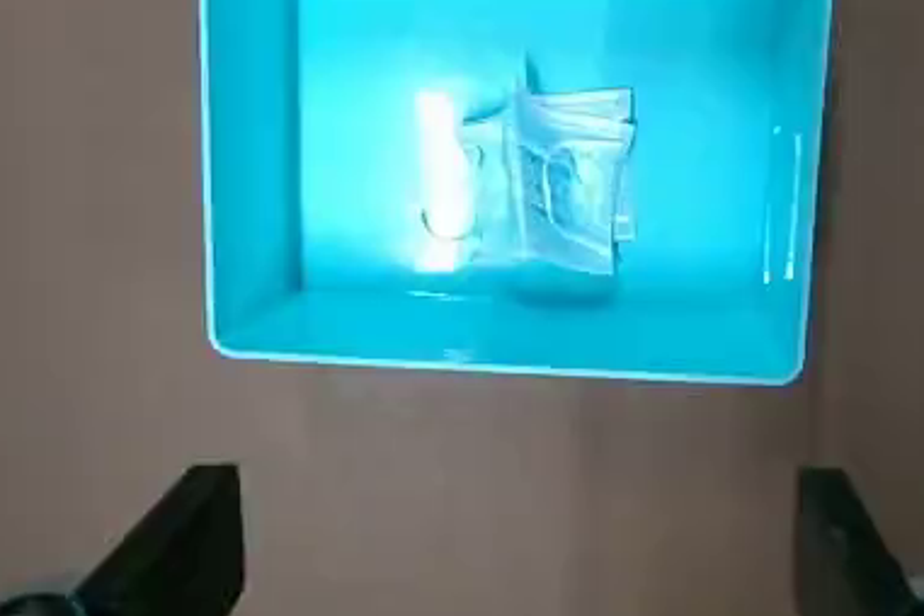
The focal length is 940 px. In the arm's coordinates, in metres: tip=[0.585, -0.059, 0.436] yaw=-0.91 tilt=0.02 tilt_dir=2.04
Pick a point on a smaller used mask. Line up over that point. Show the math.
Smaller used mask: pixel (566, 180)
Going straight down, the gripper lands at: (588, 176)
Offset right in the image: about -0.014 m
Offset up in the image: about -0.003 m
Image right, in the arm's axes = (cos(yaw), sin(yaw)) = (cos(-0.91), sin(-0.91)) = (0.614, -0.790)
Image up, in the arm's axes = (-sin(yaw), cos(yaw)) = (0.790, 0.614)
Move = offset right * image right + offset up * image up = -0.014 * (0.614, -0.790) + (-0.003) * (0.790, 0.614) = (-0.011, 0.009) m
New position = tip + move = (0.585, -0.059) + (-0.011, 0.009) = (0.574, -0.050) m
Distance to move = sqrt((-0.011)^2 + 0.009^2) = 0.014 m
Lined up before the move (within 0.02 m)? 0.014 < 0.02, so yes
